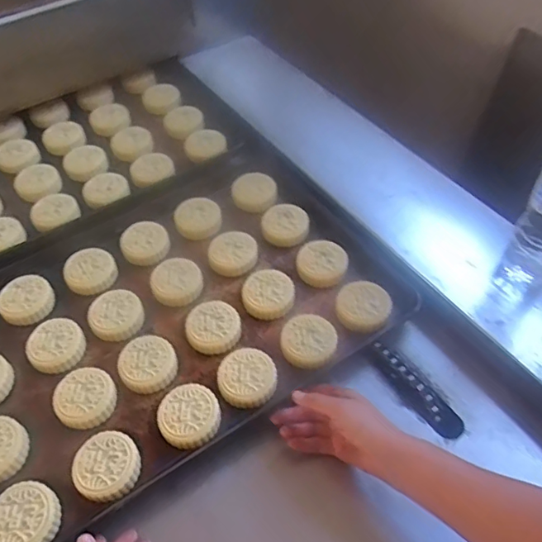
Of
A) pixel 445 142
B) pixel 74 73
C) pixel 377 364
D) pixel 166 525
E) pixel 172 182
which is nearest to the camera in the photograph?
pixel 166 525

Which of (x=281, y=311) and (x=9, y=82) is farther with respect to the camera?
(x=9, y=82)

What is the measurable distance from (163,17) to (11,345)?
67.1 centimetres

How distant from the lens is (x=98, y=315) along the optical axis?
67.1cm

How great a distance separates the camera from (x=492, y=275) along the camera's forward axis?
0.675 metres

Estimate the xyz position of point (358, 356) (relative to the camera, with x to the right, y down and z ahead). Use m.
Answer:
(0.118, 0.115, 0.670)

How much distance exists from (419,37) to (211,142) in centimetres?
85.6

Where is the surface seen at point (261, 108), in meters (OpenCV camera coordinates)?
(-0.019, -0.313, 0.987)

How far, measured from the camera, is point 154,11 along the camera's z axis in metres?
0.963

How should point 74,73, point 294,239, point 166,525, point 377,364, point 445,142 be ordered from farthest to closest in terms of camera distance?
1. point 445,142
2. point 74,73
3. point 294,239
4. point 377,364
5. point 166,525

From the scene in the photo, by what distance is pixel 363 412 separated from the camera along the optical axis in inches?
20.51

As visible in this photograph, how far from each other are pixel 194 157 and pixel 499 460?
2.138ft

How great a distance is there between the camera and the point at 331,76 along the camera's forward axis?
1.768 metres

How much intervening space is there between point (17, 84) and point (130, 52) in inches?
8.60

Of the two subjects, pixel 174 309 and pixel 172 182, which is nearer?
pixel 174 309

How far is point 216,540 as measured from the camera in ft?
1.819

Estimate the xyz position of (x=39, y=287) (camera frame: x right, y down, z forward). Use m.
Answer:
(-0.326, 0.023, 0.704)

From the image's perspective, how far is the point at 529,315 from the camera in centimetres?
64.2

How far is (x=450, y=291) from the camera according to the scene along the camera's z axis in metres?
0.660

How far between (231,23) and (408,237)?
81.3 centimetres

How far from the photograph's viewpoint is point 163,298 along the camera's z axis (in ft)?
2.313

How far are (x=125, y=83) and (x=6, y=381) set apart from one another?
0.660 m

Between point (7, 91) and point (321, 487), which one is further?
point (7, 91)
